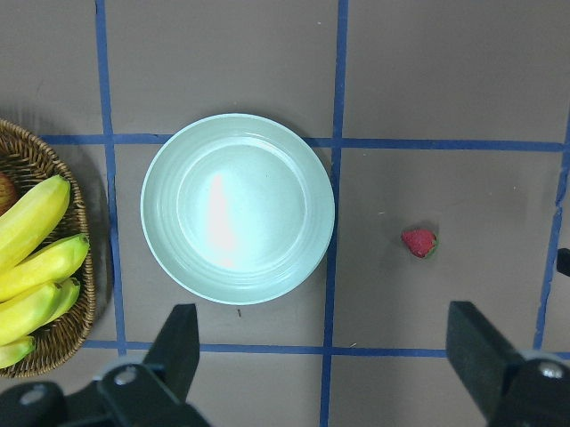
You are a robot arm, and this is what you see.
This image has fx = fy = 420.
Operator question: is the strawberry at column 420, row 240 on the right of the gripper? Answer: yes
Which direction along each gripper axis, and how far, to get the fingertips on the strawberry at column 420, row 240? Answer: right 11.4 cm, down 4.5 cm, forward 26.5 cm
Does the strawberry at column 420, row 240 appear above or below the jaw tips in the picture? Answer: above
